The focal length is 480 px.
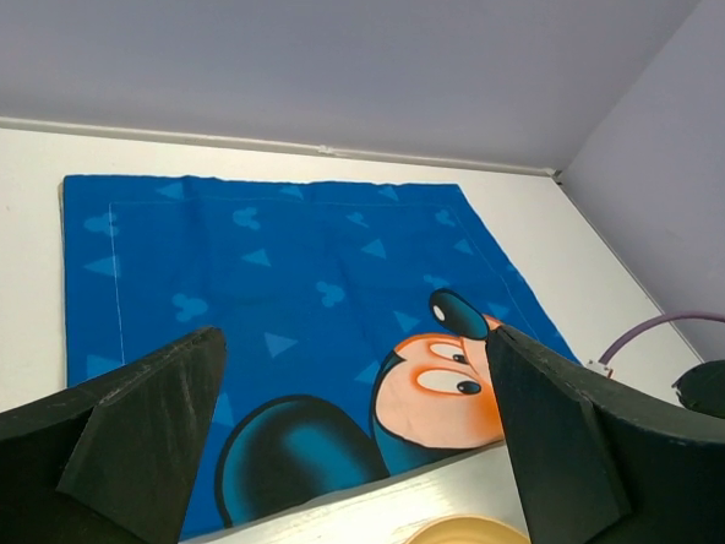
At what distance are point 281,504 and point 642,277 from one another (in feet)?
2.586

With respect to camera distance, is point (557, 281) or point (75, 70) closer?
point (75, 70)

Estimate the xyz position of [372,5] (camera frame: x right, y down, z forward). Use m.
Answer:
(0.014, -0.342, 0.614)

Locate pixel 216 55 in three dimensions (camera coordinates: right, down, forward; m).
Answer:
(-0.182, -0.270, 0.602)

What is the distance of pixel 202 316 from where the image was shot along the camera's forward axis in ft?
1.543

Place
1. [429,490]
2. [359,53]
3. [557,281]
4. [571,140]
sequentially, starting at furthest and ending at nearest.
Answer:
[571,140]
[557,281]
[359,53]
[429,490]

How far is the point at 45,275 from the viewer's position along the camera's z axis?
448mm

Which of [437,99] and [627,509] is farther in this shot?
[437,99]

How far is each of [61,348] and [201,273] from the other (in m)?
0.144

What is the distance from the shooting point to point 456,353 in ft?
1.826

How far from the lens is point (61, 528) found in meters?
0.073

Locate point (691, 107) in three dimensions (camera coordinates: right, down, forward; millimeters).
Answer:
(554, -278, 788)

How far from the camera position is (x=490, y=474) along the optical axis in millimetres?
469

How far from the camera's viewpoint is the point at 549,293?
2.306 feet

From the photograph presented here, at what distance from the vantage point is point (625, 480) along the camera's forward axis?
0.068 meters

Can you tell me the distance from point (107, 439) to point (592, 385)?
0.295ft

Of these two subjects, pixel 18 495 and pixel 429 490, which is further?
pixel 429 490

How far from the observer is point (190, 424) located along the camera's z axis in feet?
0.398

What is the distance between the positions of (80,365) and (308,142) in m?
0.474

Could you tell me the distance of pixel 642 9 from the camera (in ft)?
2.466

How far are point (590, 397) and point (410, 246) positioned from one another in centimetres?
57.6

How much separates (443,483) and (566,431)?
15.69 inches

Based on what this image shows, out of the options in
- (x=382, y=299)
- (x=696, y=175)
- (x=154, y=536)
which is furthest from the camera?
(x=696, y=175)
